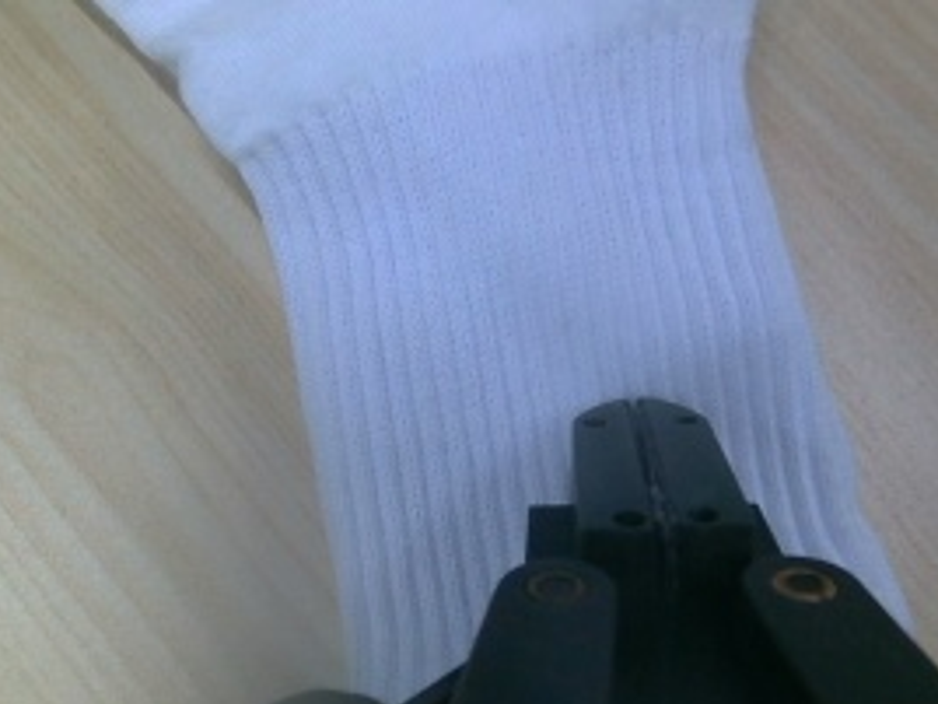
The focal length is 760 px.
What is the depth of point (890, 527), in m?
0.116
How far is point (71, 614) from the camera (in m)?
0.116
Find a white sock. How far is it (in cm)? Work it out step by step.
Location: (491, 148)
Opposite edges: (298, 362), (780, 240)
Span in pixels = sqrt((780 - 298)^2 + (362 - 240)^2) = 497 px
Real span ≈ 7.4 cm
Distance from the camera = focal length * real span / span in pixels = 760 * 7.4 / 497 = 11.3 cm
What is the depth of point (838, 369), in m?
0.116
